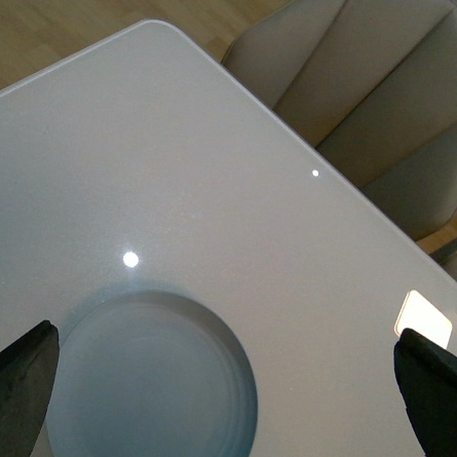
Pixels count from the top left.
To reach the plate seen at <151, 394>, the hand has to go left.
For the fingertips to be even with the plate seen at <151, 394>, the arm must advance 187mm.
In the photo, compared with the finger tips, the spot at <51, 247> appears higher.
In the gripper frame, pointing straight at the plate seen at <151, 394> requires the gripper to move down.
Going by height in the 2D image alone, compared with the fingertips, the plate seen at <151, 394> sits lower.
